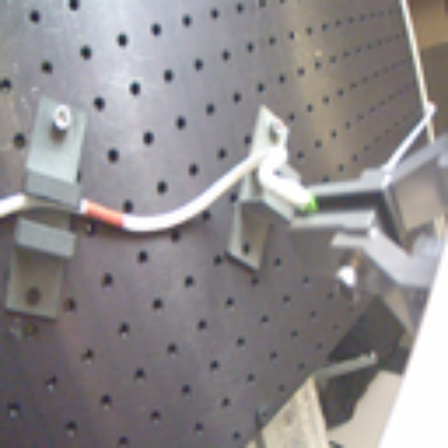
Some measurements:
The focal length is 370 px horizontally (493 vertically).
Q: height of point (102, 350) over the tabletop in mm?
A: 0 millimetres
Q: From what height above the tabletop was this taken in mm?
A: 208 millimetres
